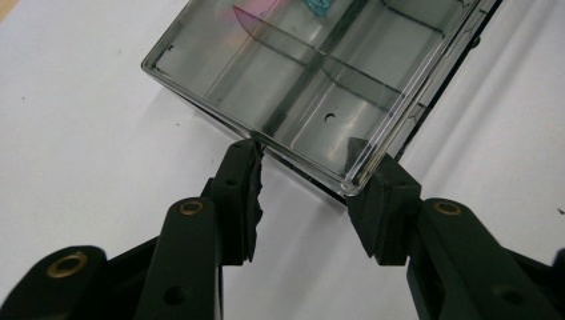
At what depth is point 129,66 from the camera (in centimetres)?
20.1

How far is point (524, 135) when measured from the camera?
15.2 cm

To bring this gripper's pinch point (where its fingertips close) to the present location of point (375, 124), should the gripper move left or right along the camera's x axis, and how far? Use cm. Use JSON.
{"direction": "right", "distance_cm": 4.3}

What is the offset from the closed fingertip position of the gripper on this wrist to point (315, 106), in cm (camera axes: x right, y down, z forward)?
(0.9, -3.4, 6.1)

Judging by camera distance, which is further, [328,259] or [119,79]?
[119,79]

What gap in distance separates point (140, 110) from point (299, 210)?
124 mm

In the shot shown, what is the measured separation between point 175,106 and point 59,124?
3.41 inches

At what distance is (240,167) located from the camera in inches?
3.51

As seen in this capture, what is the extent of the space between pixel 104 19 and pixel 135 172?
12.3 cm

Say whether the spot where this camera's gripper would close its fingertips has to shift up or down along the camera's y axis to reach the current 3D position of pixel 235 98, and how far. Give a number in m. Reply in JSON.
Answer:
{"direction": "up", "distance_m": 0.041}

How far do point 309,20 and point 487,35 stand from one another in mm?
104

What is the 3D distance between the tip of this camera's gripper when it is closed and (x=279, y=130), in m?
0.065

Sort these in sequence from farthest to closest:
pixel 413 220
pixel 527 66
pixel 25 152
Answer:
pixel 25 152 > pixel 527 66 > pixel 413 220

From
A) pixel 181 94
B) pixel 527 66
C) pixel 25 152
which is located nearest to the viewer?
pixel 181 94

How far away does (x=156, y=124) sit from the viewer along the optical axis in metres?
0.187

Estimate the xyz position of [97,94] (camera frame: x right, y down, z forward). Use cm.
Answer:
(-12.8, -4.6, 20.0)

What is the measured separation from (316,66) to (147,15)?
0.134 meters

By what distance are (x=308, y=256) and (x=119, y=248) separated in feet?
0.373

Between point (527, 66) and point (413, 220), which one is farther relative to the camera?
point (527, 66)

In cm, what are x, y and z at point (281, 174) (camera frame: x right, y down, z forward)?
(-0.1, 0.8, 16.8)

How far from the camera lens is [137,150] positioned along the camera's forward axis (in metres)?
0.186

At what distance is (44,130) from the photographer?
200mm

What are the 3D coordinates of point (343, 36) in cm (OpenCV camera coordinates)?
(3.7, -7.7, 17.9)

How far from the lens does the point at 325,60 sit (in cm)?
15.6

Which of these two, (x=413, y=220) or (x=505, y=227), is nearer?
(x=413, y=220)

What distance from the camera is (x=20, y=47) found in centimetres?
21.9

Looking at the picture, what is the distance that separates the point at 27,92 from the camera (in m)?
0.209
